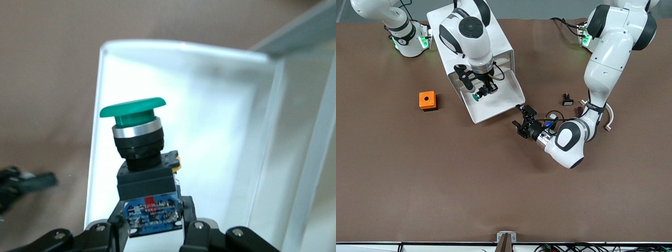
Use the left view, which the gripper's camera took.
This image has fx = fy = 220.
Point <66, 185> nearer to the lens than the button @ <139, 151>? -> No
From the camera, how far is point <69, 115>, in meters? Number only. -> 0.342
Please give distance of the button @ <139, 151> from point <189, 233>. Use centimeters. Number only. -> 4.9
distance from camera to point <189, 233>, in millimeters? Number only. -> 109
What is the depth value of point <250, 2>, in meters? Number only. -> 0.303
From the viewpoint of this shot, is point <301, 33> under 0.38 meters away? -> Yes
